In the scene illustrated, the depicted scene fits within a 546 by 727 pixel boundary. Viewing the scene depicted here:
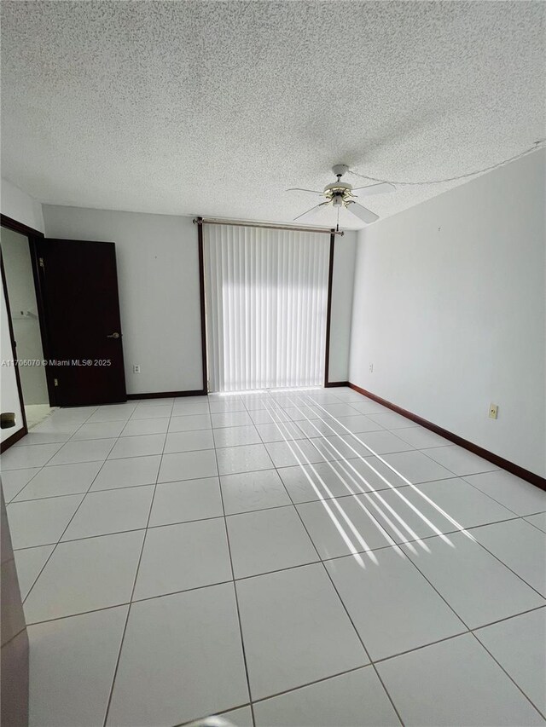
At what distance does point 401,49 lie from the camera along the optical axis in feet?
4.41

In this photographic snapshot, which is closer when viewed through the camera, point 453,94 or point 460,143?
point 453,94

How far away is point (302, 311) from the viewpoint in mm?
4516

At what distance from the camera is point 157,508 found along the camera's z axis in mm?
1884

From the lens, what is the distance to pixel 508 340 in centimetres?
235

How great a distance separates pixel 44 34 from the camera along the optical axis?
1.29 metres

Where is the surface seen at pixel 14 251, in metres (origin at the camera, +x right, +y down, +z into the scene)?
(-3.38, -1.46, 3.72)

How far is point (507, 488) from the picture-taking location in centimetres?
214

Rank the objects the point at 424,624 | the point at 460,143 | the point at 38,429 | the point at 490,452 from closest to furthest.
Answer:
the point at 424,624
the point at 460,143
the point at 490,452
the point at 38,429

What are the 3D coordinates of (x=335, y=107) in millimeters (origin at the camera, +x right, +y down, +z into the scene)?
(380, -1552, 1721)

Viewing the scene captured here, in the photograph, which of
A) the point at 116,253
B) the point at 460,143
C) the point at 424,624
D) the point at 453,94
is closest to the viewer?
the point at 424,624

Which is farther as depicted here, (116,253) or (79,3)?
(116,253)

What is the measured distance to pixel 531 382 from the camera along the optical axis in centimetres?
220

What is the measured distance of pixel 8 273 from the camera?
379cm

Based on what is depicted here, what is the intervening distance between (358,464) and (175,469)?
61.2 inches

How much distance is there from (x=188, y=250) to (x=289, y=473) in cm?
324

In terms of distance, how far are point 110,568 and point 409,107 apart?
308 centimetres

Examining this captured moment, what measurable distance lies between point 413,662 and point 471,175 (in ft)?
11.1

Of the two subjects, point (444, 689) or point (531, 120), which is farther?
point (531, 120)

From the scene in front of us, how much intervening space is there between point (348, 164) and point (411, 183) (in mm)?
769

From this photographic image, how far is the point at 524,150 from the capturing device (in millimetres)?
2135

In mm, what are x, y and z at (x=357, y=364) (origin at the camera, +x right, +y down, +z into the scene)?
(1378, 14, 4605)

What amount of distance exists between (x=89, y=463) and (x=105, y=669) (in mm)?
1696
